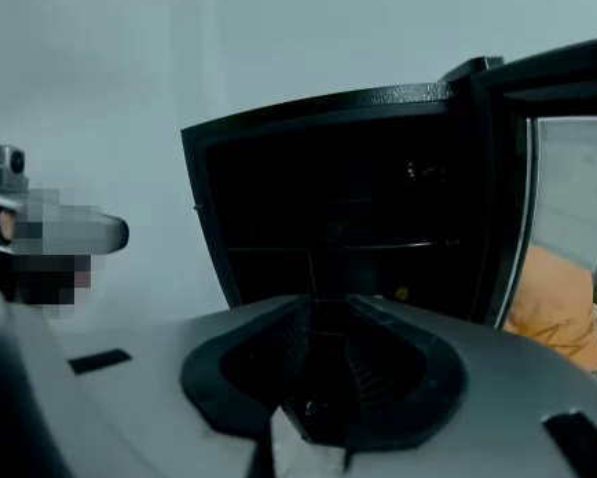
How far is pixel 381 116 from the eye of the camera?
6.68 inches

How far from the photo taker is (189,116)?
0.545 metres

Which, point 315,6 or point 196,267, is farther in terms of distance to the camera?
point 196,267

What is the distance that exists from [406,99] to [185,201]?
0.693m

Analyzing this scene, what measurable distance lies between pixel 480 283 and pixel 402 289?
334 mm

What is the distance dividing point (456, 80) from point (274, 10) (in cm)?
58.0

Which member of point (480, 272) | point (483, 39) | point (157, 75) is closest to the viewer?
point (480, 272)

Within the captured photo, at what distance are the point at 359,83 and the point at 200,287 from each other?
80.7 centimetres

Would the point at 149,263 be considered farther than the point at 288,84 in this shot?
Yes

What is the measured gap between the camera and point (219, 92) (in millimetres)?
511

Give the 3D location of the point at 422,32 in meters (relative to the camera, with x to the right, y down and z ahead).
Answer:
(0.299, -0.502, 0.296)

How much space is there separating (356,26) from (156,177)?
2.284 ft

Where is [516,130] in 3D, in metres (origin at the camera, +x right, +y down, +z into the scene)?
(0.166, -0.075, 0.092)

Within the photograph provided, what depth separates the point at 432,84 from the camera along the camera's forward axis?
14.0cm

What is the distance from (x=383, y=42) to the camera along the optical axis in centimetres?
34.2

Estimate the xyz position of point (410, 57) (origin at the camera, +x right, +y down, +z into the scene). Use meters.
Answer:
(0.270, -0.440, 0.340)

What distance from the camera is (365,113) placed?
173mm

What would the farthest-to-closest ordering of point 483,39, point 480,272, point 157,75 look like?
point 157,75
point 483,39
point 480,272

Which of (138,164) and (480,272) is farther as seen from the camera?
(138,164)

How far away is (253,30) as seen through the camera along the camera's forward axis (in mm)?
407

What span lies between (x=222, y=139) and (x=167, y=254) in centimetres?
50.7

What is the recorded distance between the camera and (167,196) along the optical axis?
58.6 centimetres

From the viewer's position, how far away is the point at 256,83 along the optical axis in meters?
0.479
